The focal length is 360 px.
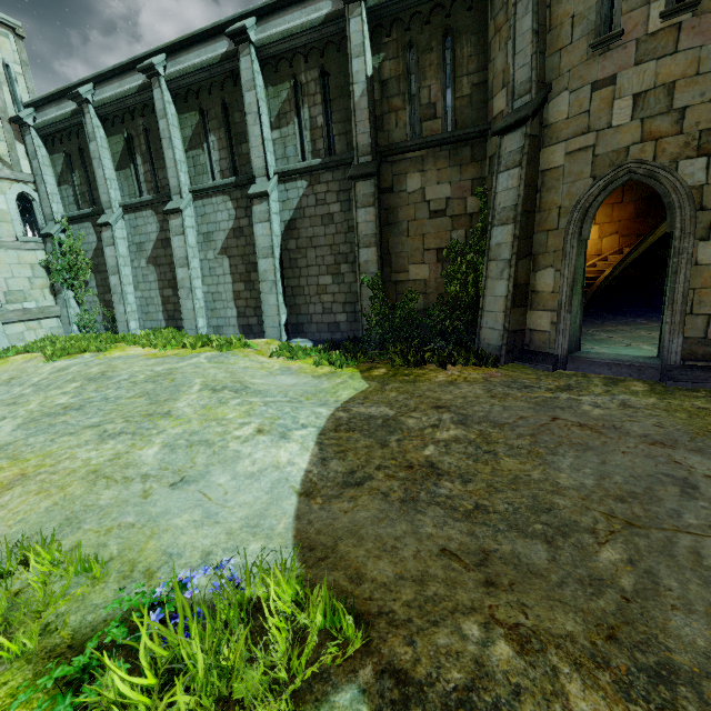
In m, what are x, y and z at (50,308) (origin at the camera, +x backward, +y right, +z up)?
(-15.89, -13.63, 2.11)

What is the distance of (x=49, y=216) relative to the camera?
15.7m

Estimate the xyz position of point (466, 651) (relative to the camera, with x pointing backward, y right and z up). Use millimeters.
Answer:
(-1980, 616, -1649)

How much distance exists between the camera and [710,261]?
6223 millimetres

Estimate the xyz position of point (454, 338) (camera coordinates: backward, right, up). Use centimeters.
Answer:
(-1027, 287, 50)

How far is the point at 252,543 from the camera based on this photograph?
323 centimetres

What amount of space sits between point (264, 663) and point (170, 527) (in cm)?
180

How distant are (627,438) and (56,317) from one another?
20.9 meters

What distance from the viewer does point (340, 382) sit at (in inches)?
313

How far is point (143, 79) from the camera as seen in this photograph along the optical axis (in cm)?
1270

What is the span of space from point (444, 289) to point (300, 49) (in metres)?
8.39

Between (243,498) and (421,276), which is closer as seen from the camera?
(243,498)

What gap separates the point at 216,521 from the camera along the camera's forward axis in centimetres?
345

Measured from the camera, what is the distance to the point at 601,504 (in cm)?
345

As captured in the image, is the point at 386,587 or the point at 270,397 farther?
the point at 270,397

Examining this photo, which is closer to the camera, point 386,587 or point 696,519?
point 386,587

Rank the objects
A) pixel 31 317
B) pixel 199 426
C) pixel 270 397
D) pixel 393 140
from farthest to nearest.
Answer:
1. pixel 31 317
2. pixel 393 140
3. pixel 270 397
4. pixel 199 426

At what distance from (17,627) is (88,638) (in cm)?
42

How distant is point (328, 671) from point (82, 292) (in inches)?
759

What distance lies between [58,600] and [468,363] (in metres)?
7.63

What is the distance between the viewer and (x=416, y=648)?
202 cm

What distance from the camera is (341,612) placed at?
6.98 feet

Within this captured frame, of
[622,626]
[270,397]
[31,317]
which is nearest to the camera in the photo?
[622,626]
